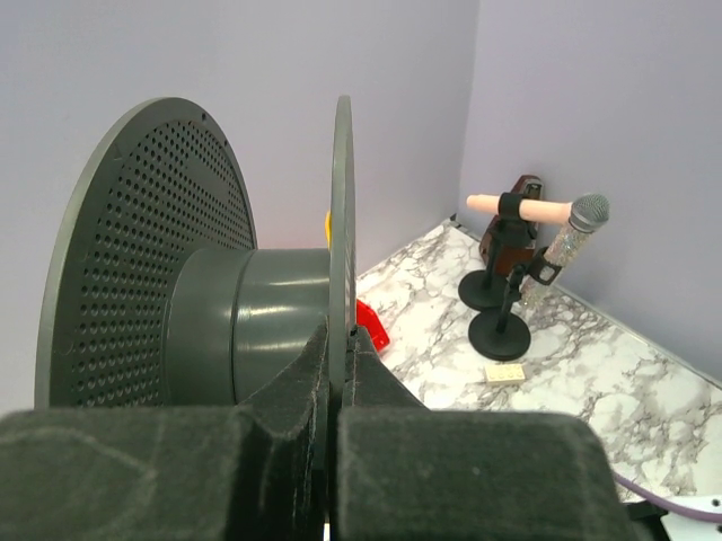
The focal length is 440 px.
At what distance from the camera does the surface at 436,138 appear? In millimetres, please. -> around 913 millimetres
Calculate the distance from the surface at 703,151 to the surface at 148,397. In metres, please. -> around 0.794 metres
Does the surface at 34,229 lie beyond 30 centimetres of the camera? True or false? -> true
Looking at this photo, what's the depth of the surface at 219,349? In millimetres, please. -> around 152 millimetres
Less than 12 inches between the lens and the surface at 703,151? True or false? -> false
